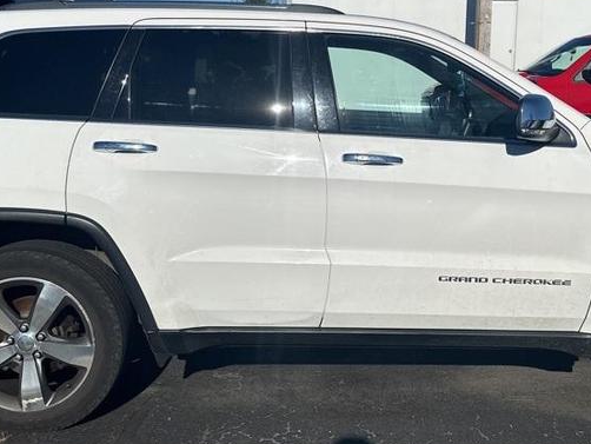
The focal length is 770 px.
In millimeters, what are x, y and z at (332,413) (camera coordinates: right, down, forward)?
(185, 924, 3820)

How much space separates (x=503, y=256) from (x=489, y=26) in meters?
8.21

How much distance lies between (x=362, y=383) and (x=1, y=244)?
1928mm

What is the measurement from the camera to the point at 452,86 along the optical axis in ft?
11.5

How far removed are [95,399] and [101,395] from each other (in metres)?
0.03

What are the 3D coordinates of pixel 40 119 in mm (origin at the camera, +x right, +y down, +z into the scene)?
(-1129, -460, 3466)

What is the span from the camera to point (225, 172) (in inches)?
132

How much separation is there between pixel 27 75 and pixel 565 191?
2486mm

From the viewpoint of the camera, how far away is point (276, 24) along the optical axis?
3.53 meters

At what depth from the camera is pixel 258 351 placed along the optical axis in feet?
15.0

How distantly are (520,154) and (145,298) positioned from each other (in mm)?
1791

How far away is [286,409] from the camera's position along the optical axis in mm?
3891

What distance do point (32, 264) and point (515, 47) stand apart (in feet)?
33.0

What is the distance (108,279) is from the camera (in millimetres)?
3544

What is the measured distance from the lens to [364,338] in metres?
3.56

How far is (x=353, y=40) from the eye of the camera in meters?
3.55

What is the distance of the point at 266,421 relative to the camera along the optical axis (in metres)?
3.78

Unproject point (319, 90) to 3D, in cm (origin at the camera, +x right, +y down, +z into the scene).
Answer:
(11, -60, 346)
